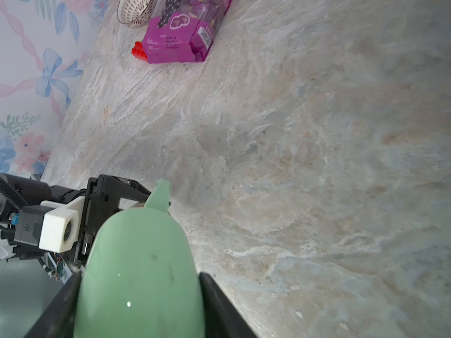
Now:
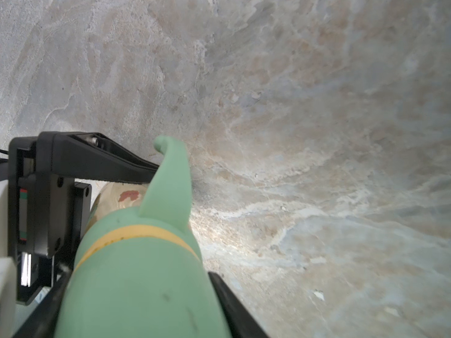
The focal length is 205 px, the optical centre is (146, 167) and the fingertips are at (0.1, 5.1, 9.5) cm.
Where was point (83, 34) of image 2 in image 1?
[159, 144]
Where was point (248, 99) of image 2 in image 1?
[248, 187]
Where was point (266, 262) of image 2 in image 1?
[264, 289]
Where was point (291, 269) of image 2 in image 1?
[279, 294]
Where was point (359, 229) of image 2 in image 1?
[314, 266]
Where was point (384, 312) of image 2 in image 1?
[339, 327]
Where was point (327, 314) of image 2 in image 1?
[306, 330]
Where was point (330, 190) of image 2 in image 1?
[295, 241]
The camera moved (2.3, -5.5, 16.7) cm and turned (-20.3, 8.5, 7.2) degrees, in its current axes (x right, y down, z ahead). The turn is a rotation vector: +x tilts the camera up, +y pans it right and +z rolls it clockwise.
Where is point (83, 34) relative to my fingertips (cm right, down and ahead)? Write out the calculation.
Match in image 1: (159, 144)
Lens distortion: small
With the camera's turn undone = (159, 144) rotated by (20.3, -8.5, -7.2) degrees = (120, 64)
Parallax in x = 120 - 83 = 37 px
Pixels from centre = 120 - 146 = -26 px
Depth = (focal length · move right - pixels from centre · move ahead) / parallax = (205 · 2.3 - (-26) · 16.7) / 37 = (471.5 - (-434.2)) / 37 = 905.7 / 37 = 24.5 cm
Right of the camera ≈ -7.5 cm
Down from the camera ≈ -14.9 cm
Offset = (right, down, depth) - fingertips = (-7.5, -14.9, 24.5) - (0.1, 5.1, 9.5) = (-7.6, -20.0, 15.0) cm
Between the fingers? no
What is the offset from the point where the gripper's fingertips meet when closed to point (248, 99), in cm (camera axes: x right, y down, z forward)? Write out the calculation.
Match in image 1: (248, 187)
Lens distortion: small
With the camera's turn undone = (248, 187) rotated by (20.3, -8.5, -7.2) degrees = (212, 103)
Parallax in x = 212 - 248 = -36 px
Pixels from centre = 212 - 146 = 66 px
Depth = (focal length · move right - pixels from centre · move ahead) / parallax = (205 · 2.3 - 66 · 16.7) / (-36) = (471.5 - 1102.2) / (-36) = -630.7 / (-36) = 17.5 cm
Right of the camera ≈ 8.8 cm
Down from the camera ≈ -5.5 cm
Offset = (right, down, depth) - fingertips = (8.8, -5.5, 17.5) - (0.1, 5.1, 9.5) = (8.7, -10.6, 8.0) cm
Between the fingers? no
